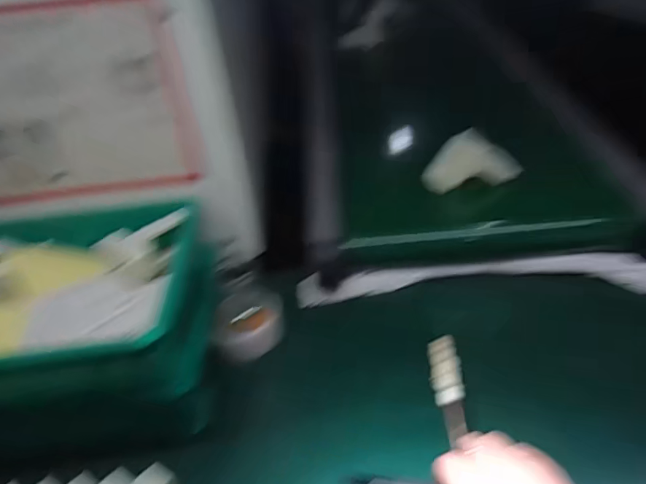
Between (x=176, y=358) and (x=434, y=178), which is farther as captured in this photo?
(x=434, y=178)

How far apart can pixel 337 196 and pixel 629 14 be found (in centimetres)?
83.4

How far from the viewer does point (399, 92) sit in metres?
1.157

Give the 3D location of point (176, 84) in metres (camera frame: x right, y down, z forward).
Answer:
(-0.173, -0.187, 0.519)

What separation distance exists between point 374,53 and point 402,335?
2.783 ft

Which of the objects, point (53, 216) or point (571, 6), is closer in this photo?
point (53, 216)

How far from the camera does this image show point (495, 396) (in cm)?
52.2

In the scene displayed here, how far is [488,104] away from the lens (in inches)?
44.54

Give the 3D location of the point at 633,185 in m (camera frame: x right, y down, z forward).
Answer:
(0.454, -0.082, 0.640)

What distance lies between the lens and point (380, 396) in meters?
0.523

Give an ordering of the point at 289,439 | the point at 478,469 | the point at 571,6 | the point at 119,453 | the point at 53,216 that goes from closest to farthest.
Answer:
the point at 478,469, the point at 119,453, the point at 289,439, the point at 53,216, the point at 571,6

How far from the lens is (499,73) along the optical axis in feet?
3.638

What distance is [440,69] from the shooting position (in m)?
1.144

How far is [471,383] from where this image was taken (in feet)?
1.742

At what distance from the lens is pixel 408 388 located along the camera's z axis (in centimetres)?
52.9

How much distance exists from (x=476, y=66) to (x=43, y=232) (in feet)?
3.398

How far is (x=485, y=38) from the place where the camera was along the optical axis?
3.644 feet

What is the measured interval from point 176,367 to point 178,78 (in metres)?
0.329

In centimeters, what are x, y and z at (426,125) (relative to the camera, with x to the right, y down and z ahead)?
(27.3, -31.0, 116.1)

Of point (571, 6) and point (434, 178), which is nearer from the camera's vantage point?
point (434, 178)

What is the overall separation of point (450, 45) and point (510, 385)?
0.917m

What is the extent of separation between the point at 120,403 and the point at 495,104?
1077 millimetres

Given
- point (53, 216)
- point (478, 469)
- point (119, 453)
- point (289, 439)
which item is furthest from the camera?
point (53, 216)
